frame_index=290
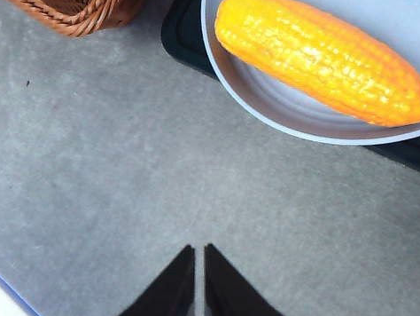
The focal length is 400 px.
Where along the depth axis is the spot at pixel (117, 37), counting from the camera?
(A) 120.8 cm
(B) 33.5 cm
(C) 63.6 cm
B
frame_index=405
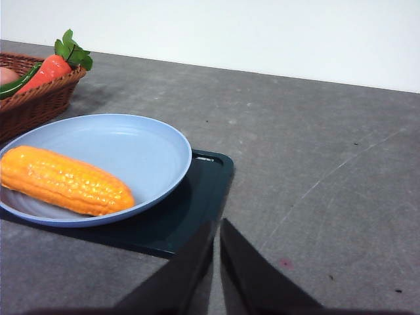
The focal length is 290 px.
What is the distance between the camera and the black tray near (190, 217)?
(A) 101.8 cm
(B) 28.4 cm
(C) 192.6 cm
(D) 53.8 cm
B
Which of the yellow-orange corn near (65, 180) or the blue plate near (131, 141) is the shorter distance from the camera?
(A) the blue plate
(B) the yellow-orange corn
B
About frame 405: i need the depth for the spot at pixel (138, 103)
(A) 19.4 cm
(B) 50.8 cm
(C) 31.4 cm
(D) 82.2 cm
B
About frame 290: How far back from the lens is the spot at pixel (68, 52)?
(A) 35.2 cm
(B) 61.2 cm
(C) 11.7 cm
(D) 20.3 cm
A
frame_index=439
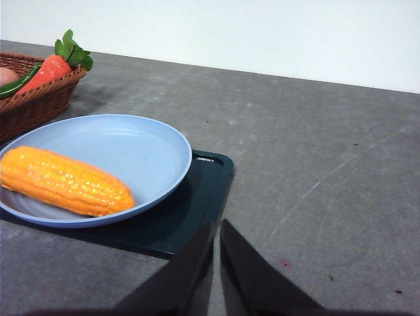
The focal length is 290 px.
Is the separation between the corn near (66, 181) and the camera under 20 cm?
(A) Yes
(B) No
B
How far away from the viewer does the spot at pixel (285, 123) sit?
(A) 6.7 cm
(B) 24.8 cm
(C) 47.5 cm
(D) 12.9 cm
C
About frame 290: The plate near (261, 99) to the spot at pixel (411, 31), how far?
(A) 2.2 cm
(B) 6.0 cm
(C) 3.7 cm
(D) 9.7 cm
D
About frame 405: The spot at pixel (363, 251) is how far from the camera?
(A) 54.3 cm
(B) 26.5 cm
B
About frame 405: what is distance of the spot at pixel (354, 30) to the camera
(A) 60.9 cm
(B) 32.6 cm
A
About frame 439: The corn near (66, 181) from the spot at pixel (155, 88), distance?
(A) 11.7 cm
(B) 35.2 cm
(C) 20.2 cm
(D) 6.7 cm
B
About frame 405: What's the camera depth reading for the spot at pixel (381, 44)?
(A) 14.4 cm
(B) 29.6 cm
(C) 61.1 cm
C
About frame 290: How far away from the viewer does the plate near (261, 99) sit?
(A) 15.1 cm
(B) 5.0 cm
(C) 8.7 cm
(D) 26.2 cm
D
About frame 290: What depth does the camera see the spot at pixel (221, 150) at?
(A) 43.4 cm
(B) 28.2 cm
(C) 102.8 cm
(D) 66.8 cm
B
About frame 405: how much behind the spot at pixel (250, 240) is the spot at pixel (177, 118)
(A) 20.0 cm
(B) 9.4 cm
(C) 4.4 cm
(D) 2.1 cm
A
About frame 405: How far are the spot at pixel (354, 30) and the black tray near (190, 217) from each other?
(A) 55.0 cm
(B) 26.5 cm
A
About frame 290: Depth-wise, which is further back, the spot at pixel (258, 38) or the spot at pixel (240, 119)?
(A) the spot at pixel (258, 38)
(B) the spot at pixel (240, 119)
B
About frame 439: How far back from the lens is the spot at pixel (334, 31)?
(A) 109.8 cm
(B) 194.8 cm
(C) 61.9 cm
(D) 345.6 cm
C
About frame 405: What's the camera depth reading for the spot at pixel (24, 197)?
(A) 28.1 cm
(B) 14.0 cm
A
